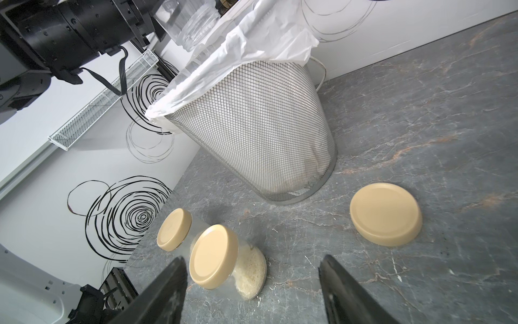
fingertip plane to the tan lid located at (385,213): 13.4 cm.
fingertips to the jar located at (227,263): 18.3 cm.
the tan lid located at (385,213) offset from gripper (L/R): Right 18.2 cm.
